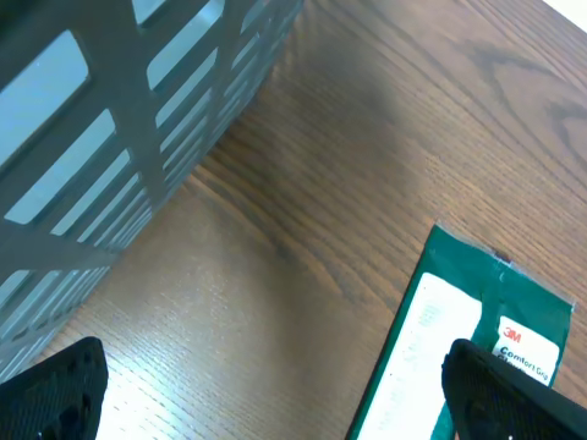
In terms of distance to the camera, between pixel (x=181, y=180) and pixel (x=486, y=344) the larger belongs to pixel (x=486, y=344).
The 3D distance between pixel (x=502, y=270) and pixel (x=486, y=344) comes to 6.2 centimeters.
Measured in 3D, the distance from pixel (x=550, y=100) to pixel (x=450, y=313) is 22.5 centimeters.
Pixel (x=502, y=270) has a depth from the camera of 32.7 centimeters.
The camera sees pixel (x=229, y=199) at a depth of 28.9 centimeters.
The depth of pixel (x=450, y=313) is 30.3 centimeters.
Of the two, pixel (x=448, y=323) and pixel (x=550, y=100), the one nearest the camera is pixel (x=448, y=323).
